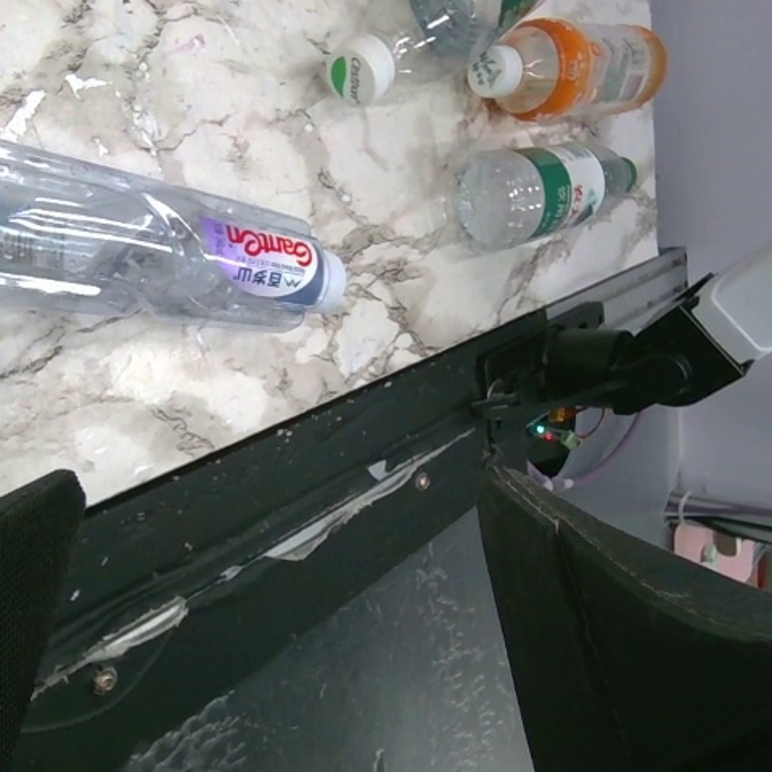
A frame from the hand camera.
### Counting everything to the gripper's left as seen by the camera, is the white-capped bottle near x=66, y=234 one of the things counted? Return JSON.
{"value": "yes"}

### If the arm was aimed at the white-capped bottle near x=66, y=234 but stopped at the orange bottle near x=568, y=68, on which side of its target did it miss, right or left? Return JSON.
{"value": "right"}

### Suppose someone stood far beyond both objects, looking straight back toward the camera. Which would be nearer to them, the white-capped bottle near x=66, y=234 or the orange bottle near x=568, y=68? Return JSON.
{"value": "the orange bottle"}

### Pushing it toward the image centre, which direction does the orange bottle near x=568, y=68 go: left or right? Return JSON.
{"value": "left"}

